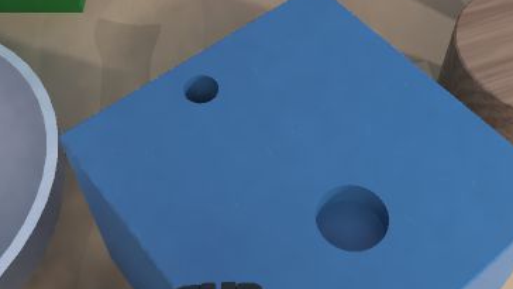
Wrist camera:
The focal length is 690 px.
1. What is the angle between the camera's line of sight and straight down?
33°
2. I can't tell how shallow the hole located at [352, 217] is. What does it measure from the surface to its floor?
0.8 cm
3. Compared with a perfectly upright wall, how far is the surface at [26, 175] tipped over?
49°
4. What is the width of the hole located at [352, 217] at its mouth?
1.7 cm
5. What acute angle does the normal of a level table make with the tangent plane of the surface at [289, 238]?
90°
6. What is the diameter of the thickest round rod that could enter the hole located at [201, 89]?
0.9 cm
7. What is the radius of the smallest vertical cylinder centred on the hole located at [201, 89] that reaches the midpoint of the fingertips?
7.1 cm
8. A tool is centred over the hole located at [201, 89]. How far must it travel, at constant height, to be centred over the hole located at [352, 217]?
5.1 cm
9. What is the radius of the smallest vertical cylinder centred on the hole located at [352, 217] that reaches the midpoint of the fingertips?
4.3 cm
